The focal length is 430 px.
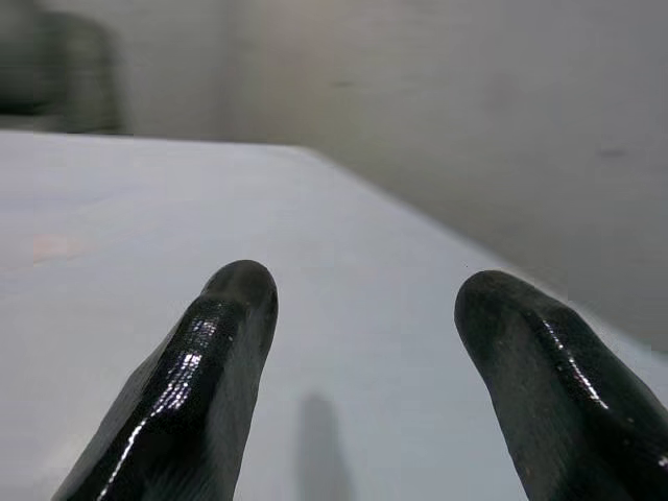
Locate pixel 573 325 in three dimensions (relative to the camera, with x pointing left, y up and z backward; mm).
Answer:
(-40, -13, -71)

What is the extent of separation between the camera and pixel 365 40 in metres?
0.89

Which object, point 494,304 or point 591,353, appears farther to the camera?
point 494,304

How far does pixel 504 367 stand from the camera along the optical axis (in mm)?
81

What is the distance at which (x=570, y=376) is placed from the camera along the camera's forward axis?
63 mm

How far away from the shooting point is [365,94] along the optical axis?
912mm

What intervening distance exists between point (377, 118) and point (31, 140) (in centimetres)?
74.3

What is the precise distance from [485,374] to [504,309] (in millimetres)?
17

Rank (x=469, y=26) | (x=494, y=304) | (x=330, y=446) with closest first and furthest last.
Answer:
(x=494, y=304) → (x=330, y=446) → (x=469, y=26)

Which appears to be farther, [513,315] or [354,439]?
[354,439]

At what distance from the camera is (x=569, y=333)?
0.07 meters

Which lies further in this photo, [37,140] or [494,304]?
[37,140]

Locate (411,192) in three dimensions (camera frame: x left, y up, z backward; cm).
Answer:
(-14.6, 10.8, -83.7)

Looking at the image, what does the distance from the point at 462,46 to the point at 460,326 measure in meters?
0.80

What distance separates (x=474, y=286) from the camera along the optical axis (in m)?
0.10

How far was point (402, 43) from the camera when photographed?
32.16 inches

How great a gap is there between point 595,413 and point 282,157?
0.95m

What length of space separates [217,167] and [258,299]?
32.51 inches

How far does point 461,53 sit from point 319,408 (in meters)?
0.74

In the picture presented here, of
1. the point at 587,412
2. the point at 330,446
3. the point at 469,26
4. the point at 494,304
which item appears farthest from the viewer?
the point at 469,26

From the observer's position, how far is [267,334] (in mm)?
95

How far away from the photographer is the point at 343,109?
1.01 m

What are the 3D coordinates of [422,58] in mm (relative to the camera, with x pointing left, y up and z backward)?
(-160, 356, -796)
